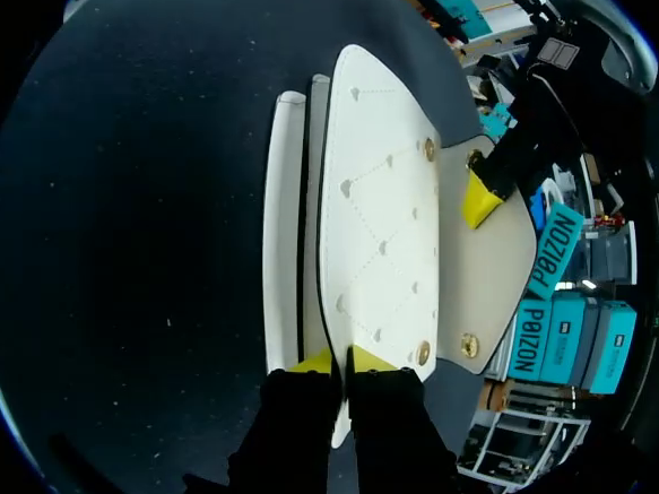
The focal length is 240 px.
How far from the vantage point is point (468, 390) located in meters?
0.34

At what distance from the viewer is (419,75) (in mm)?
260

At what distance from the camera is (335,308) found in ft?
0.32

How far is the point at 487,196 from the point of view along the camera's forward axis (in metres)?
0.13

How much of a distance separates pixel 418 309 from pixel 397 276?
0.124ft

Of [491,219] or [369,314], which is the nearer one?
[369,314]

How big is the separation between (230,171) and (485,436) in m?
3.74

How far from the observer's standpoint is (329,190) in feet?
0.31

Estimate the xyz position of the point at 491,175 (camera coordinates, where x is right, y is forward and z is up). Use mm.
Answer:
(102, 123, 47)

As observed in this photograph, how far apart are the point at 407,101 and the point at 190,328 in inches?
7.47

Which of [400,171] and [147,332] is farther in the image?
[400,171]

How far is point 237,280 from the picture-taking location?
4.62 inches

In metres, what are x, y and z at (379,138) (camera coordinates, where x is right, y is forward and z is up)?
(0.026, 0.116, 0.058)

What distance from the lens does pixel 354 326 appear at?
0.350 ft

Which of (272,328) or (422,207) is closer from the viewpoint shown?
(272,328)

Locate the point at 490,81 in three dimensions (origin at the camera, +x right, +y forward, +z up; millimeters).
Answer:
(2058, 2056, 2228)

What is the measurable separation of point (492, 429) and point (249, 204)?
3404 mm

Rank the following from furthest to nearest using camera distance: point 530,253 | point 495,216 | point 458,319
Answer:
point 458,319 → point 495,216 → point 530,253

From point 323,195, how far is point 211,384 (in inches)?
4.42

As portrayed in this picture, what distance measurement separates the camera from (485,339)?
0.445ft

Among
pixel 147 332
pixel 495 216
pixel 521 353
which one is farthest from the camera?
pixel 521 353

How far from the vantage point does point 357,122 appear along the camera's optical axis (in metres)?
0.10

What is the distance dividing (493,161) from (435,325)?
0.13 m
